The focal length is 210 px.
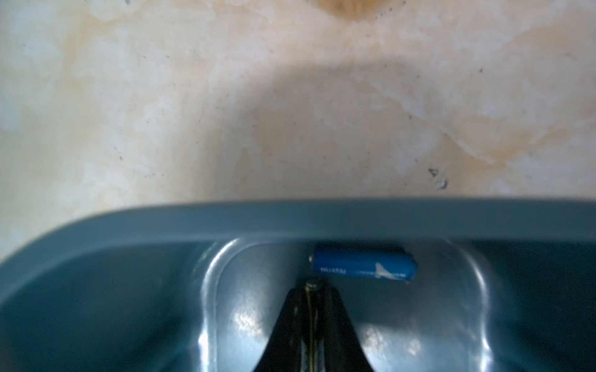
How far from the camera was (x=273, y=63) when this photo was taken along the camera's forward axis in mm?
89

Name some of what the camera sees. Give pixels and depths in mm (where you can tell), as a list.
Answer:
- blue battery (362,266): 84 mm
- box wall (290,219)

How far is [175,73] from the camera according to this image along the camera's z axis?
91 millimetres

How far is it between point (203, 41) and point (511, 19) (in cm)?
12.9

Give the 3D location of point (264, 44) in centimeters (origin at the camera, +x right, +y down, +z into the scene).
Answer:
(-1.7, -5.5, 8.9)

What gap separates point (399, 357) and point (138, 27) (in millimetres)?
174

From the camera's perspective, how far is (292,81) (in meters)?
0.09

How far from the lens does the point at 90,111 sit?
93 mm

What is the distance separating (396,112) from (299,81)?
0.04 m

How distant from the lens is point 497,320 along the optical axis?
87 mm

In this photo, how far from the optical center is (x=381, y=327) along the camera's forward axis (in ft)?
0.29

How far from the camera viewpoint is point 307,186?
3.54 inches

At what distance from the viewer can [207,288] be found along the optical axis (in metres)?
0.09

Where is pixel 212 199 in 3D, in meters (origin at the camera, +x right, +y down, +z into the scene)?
(-0.040, 0.007, 0.092)
